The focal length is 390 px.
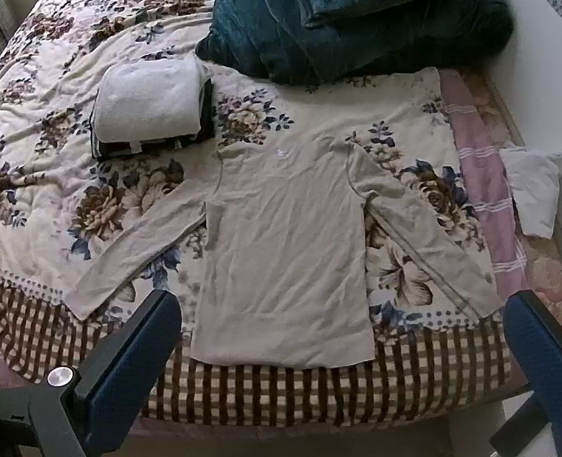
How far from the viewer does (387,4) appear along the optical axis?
824mm

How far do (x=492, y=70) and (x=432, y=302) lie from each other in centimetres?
71.1

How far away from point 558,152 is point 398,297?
48.6cm

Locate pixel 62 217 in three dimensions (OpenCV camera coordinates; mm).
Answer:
(-532, -9, 824)

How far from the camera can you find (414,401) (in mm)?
625

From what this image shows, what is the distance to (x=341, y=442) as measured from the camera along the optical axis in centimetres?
111.4

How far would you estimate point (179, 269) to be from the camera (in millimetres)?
754

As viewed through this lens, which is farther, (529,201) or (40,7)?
(40,7)

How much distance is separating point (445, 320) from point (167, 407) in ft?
1.804

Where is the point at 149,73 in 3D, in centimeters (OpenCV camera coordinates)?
(-31.7, -34.4, 80.1)

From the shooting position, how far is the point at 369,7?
82.8 centimetres

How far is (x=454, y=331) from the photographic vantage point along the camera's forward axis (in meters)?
0.662

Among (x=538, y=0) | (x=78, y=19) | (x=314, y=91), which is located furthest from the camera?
(x=78, y=19)

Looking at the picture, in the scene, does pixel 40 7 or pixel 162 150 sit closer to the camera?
pixel 162 150

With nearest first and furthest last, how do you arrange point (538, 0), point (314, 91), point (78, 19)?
point (538, 0) < point (314, 91) < point (78, 19)

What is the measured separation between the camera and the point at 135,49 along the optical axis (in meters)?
1.112

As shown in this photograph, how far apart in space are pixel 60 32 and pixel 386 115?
4.369ft

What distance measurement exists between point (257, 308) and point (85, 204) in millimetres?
483

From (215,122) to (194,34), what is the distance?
42.4cm

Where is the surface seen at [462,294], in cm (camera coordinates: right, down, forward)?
(34.8, 13.7, 68.2)

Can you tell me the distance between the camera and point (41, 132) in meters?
0.960

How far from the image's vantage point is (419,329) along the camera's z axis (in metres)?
0.675

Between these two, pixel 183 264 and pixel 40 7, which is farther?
pixel 40 7
